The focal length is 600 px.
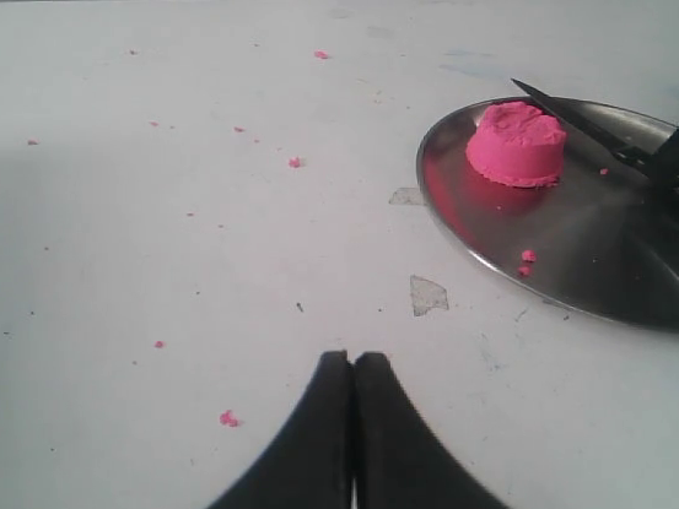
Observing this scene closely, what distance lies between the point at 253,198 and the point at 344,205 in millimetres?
60

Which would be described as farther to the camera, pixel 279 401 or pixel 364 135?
pixel 364 135

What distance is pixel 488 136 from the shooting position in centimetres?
41.8

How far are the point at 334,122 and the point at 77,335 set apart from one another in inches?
10.37

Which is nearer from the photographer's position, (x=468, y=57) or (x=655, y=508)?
(x=655, y=508)

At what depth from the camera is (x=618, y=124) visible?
1.576 ft

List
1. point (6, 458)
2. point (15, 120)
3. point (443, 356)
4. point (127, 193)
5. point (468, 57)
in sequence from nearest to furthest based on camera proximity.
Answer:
point (6, 458)
point (443, 356)
point (127, 193)
point (15, 120)
point (468, 57)

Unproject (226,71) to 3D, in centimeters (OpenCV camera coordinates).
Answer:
(-10.1, -16.4, 53.8)

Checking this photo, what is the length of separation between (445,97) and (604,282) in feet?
0.798

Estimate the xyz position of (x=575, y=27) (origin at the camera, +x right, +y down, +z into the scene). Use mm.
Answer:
(276, -266, 702)

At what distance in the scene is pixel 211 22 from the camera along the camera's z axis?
0.629m

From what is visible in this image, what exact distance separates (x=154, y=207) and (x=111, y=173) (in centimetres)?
5.0

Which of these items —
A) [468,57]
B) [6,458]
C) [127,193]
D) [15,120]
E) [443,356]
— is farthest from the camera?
[468,57]

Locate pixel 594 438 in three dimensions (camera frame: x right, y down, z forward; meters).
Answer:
(0.114, 0.082, 0.274)

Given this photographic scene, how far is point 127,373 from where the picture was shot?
0.929 feet

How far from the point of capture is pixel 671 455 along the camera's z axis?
0.270 metres

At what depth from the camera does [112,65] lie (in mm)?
530

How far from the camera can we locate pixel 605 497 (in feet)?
0.832

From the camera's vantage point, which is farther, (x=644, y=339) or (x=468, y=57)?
(x=468, y=57)

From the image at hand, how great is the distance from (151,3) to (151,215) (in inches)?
15.35

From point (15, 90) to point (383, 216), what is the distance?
317mm

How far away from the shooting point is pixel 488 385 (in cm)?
29.2

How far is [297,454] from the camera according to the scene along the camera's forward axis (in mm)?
81
